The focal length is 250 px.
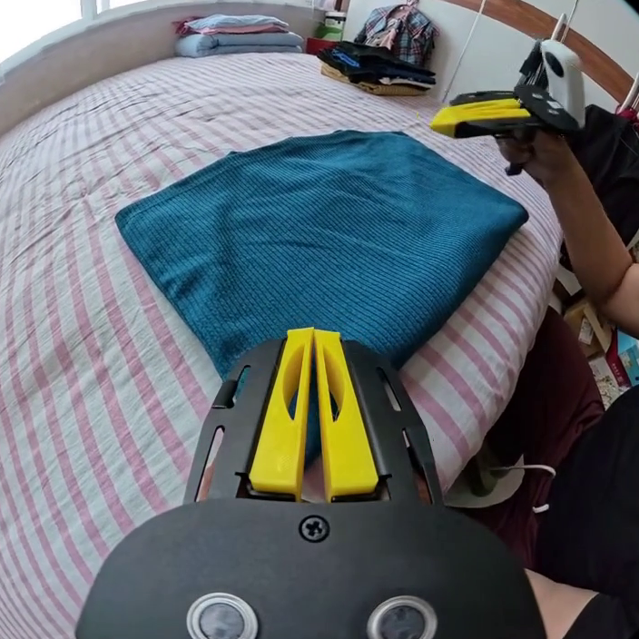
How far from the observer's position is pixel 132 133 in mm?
392

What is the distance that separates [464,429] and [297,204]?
0.314 m

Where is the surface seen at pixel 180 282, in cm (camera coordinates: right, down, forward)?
(-13.5, -3.7, 22.4)

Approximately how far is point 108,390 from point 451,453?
1.079 ft

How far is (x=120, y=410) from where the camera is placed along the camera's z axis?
0.175 m

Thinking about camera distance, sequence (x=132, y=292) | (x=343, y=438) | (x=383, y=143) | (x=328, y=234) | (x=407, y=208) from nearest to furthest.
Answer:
1. (x=343, y=438)
2. (x=132, y=292)
3. (x=328, y=234)
4. (x=407, y=208)
5. (x=383, y=143)

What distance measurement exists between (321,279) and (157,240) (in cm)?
19.0

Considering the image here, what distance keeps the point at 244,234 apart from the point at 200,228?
5.2cm

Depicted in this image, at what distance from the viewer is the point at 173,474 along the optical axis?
159mm

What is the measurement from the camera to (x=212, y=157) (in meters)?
0.349

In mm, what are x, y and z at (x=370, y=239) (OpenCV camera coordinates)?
(62, -97, 298)

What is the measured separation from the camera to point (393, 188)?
1.192 feet

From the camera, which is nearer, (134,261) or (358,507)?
(358,507)

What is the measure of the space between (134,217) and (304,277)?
0.750ft

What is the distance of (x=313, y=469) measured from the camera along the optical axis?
0.175 m

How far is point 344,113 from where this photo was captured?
21.26 inches

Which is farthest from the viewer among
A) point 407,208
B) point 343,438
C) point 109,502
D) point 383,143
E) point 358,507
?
point 383,143

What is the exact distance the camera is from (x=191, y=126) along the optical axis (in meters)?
0.408

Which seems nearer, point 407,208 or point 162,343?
point 162,343

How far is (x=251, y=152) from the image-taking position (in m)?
0.334

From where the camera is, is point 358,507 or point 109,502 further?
point 109,502

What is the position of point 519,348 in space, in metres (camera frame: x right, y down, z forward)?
(0.259, 0.033, 0.269)

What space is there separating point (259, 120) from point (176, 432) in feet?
1.943
